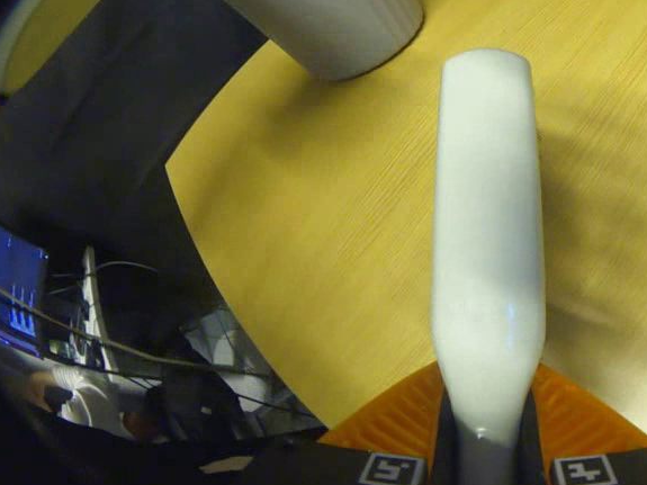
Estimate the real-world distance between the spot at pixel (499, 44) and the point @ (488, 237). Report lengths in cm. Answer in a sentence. The estimated distance from the point @ (488, 237) to the spot at pixel (499, 44) is 19.2 cm.
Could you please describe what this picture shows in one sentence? A gripper with orange fingers holds a smooth, pale, elongated object above a yellowish wood-grain surface, with a light-coloured rounded container at the top and a dark, cluttered room to the left.
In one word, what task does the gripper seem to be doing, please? Holding
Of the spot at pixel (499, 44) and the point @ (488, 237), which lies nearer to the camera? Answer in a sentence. In this photo, of the spot at pixel (499, 44) and the point @ (488, 237), the one closer to the camera is the point @ (488, 237).
